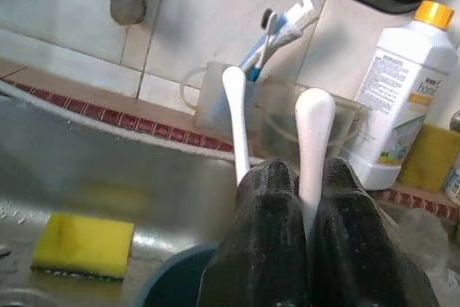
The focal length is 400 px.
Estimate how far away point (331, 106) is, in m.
0.079
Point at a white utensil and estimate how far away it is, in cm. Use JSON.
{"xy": [233, 75], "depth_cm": 12.9}
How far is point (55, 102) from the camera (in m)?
0.439
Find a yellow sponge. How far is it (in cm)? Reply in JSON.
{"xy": [84, 245], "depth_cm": 44.4}
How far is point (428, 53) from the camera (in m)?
0.440
